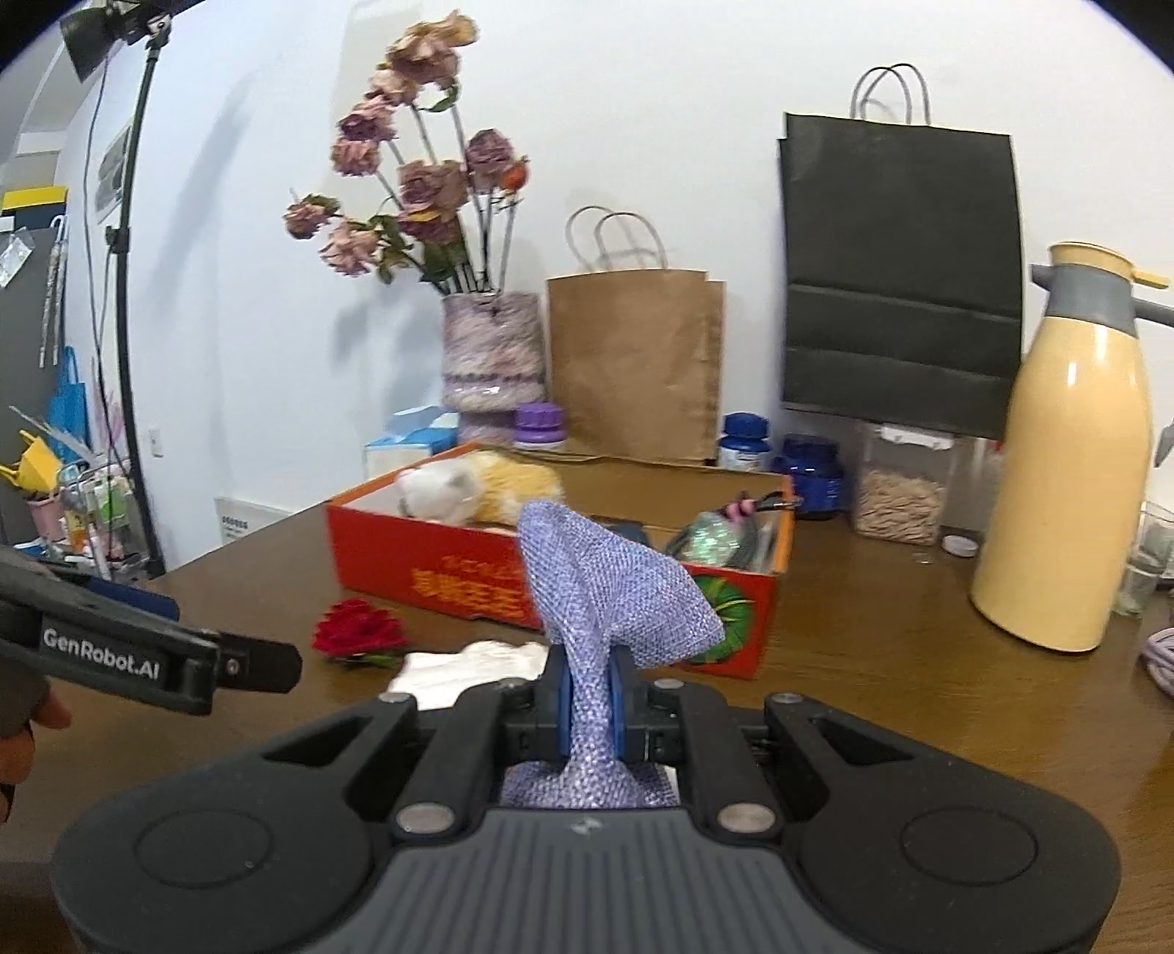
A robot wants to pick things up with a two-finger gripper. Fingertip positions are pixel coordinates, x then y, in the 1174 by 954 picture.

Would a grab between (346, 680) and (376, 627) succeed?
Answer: Yes

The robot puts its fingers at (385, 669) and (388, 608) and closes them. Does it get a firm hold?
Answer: No

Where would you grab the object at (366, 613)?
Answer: [[302, 652], [426, 639]]

